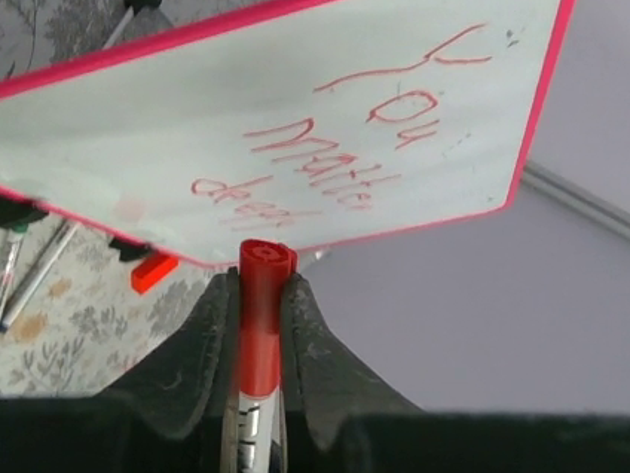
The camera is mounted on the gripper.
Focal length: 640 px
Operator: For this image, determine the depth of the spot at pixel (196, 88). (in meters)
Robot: Close to 0.269 m.
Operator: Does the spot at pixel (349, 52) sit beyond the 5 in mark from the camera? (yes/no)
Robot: Yes.
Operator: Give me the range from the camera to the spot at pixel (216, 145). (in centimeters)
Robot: Close to 33.6 cm.
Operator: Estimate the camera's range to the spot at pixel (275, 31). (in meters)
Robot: Roughly 0.237 m from the viewpoint.
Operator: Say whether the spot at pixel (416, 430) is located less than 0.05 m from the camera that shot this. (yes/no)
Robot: Yes.
